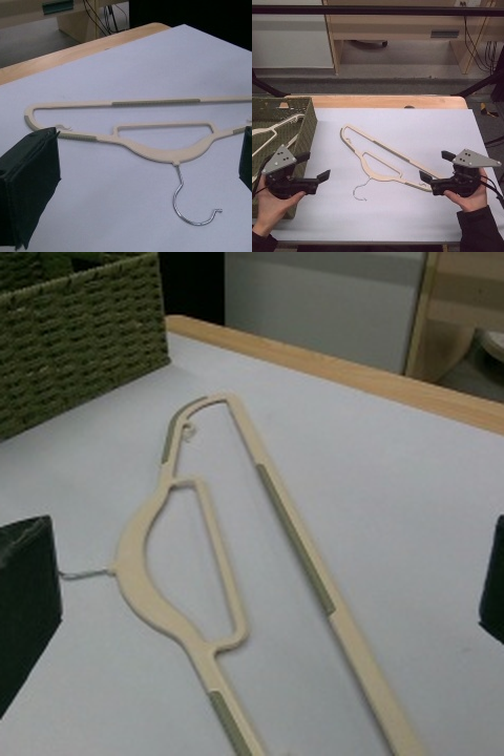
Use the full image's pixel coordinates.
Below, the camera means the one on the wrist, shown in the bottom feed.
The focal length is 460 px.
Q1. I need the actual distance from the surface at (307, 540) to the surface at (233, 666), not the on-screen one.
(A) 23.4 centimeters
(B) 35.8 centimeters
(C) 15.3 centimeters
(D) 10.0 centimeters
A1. (D) 10.0 centimeters

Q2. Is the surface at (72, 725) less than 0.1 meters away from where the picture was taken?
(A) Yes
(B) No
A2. (B) No

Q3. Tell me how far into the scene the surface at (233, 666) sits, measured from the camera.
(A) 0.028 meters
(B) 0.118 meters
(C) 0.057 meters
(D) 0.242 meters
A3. (D) 0.242 meters

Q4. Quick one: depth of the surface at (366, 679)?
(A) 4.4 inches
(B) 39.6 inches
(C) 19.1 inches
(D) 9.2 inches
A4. (D) 9.2 inches

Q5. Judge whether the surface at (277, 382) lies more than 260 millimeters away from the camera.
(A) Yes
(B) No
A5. (A) Yes

